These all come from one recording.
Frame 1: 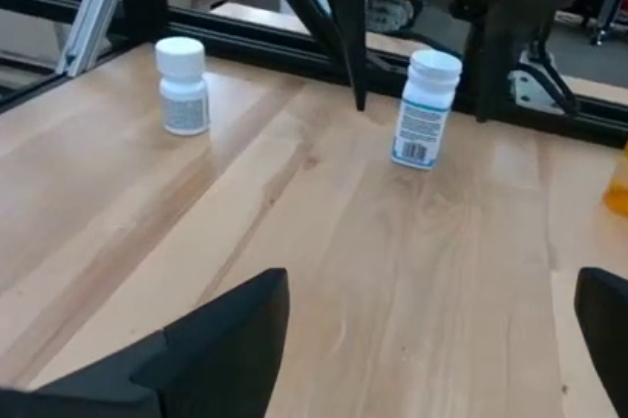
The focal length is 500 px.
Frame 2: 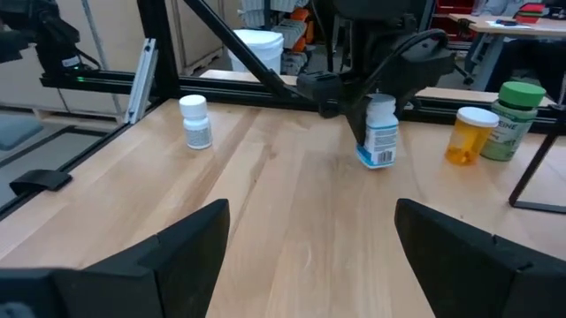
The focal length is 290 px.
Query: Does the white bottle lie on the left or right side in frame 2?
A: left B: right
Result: A
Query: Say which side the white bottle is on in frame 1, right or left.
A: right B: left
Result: A
